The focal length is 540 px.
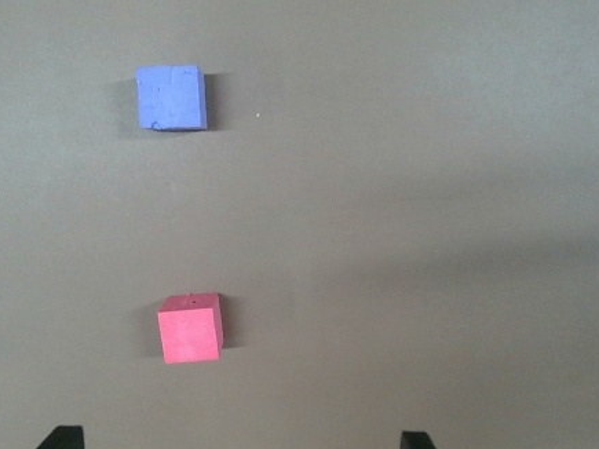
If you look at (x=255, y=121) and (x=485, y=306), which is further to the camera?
(x=485, y=306)

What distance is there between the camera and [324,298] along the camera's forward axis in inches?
24.69

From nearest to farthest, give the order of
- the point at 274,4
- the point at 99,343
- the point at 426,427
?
the point at 274,4
the point at 99,343
the point at 426,427

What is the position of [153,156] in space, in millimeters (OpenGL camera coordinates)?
(-163, 75, -593)

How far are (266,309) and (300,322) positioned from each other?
4.4cm

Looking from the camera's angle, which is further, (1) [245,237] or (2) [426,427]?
(2) [426,427]

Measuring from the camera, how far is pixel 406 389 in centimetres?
65.0

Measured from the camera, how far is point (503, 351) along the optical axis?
2.132ft

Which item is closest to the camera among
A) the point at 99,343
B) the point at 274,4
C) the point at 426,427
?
the point at 274,4

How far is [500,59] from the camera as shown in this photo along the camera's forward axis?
60.1cm

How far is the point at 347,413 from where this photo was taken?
0.650 metres

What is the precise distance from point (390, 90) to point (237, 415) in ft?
1.385

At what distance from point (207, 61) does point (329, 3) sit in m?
0.144

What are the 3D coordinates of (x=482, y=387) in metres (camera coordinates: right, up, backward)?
(0.226, -0.202, -0.655)

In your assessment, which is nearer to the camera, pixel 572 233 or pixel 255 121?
pixel 255 121

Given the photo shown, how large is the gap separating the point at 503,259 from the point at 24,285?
1.841ft

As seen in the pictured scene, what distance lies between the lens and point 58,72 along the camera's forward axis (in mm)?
574

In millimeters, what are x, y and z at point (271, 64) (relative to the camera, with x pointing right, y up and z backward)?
(-30, 172, -586)

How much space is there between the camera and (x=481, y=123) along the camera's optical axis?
0.609 m

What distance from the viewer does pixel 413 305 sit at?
0.635 m

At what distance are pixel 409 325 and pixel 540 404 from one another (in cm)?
20.0

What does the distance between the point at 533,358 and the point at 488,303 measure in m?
0.094

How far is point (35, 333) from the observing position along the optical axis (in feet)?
2.009
